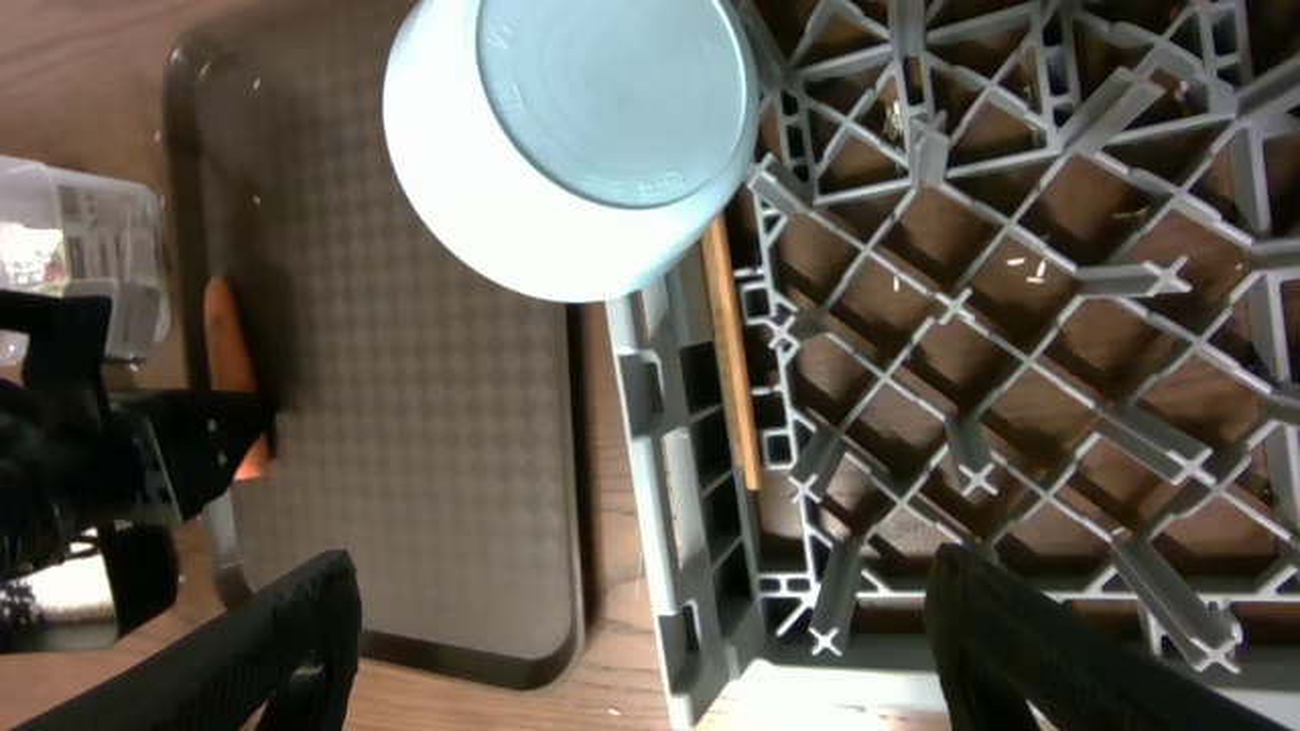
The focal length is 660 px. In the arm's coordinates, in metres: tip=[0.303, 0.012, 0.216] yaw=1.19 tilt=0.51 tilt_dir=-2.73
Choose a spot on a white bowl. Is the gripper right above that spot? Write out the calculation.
White bowl: at (571, 104)
Spot straight below the gripper: (828, 404)
Error right in the image ≈ -0.052 m
Error up in the image ≈ 0.097 m
Image right, in the arm's axes = (cos(yaw), sin(yaw)) = (cos(1.19), sin(1.19)) = (0.372, 0.928)
Image up, in the arm's axes = (-sin(yaw), cos(yaw)) = (-0.928, 0.372)
Move = error right × image right + error up × image up = -0.052 × (0.372, 0.928) + 0.097 × (-0.928, 0.372) = (-0.109, -0.012) m
New position = tip + move = (0.303, 0.012) + (-0.109, -0.012) = (0.194, 0.000) m
Length of the move = √((-0.109)² + (-0.012)²) = 0.110 m
Lined up (within 0.02 m)? 0.110 ≥ 0.02, so no
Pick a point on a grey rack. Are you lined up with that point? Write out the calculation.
Grey rack: at (746, 606)
Spot straight below the gripper: (828, 404)
Error right in the image ≈ -0.032 m
Error up in the image ≈ -0.093 m
Image right, in the arm's axes = (cos(yaw), sin(yaw)) = (cos(1.19), sin(1.19)) = (0.372, 0.928)
Image up, in the arm's axes = (-sin(yaw), cos(yaw)) = (-0.928, 0.372)
Move = error right × image right + error up × image up = -0.032 × (0.372, 0.928) + (-0.093) × (-0.928, 0.372) = (0.074, -0.064) m
New position = tip + move = (0.303, 0.012) + (0.074, -0.064) = (0.377, -0.052) m
Length of the move = √(0.074² + (-0.064)²) = 0.098 m
Lined up (within 0.02 m)? 0.098 ≥ 0.02, so no
